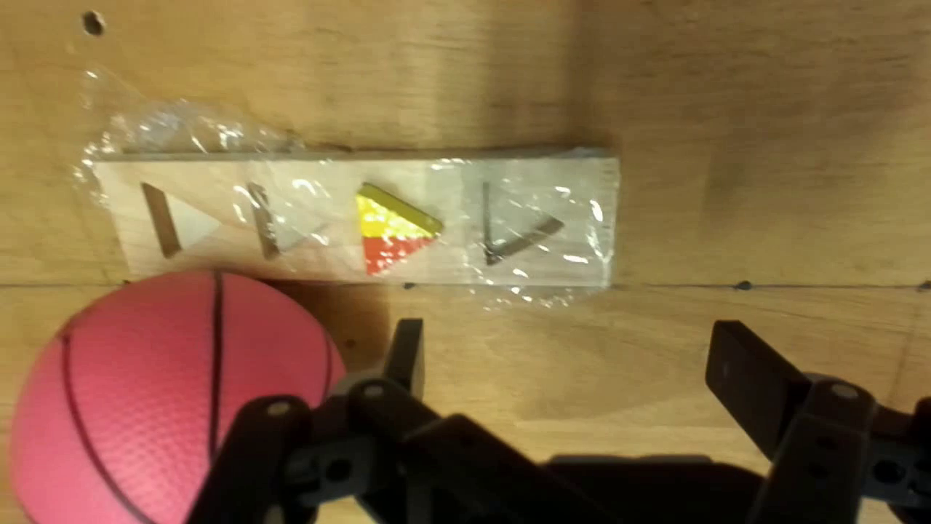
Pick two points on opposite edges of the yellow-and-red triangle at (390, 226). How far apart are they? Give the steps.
Real size: about 2.9 cm
Edge pixels: (360, 231), (434, 219)
Apparent size = sqrt((434 - 360)^2 + (231 - 219)^2) = 75 px
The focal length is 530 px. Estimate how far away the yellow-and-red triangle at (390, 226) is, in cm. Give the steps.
Distance = focal length * real size / apparent size = 530 * 2.9 / 75 = 20.5 cm
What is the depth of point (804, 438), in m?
0.09
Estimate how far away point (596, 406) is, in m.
0.26
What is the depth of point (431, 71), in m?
0.21
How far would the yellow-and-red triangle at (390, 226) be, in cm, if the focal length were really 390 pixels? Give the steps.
Distance = focal length * real size / apparent size = 390 * 2.9 / 75 = 15.1 cm
